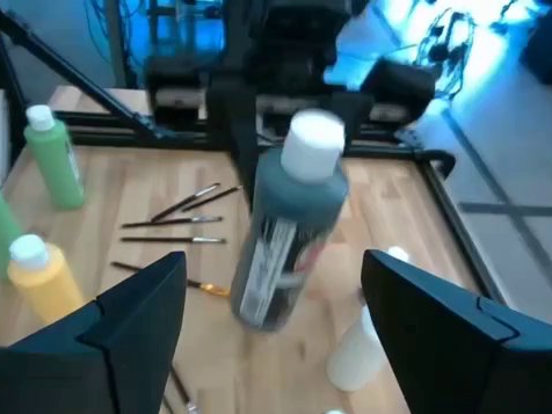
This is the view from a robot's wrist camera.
If a horizontal line sweeps up the photo from its bottom edge, which would it touch first, the yellow bottle seen at x=38, y=271 or the blue-grey bottle seen at x=302, y=186?
Options: the yellow bottle | the blue-grey bottle
-> the yellow bottle
After a quarter turn clockwise, is the blue-grey bottle seen at x=302, y=186 below or above the yellow bottle seen at x=38, y=271?
Options: below | above
-> below
Sliding the yellow bottle seen at x=38, y=271 away from the blue-grey bottle seen at x=302, y=186? Push it right or left, as the camera sees it?
Options: left | right
-> left
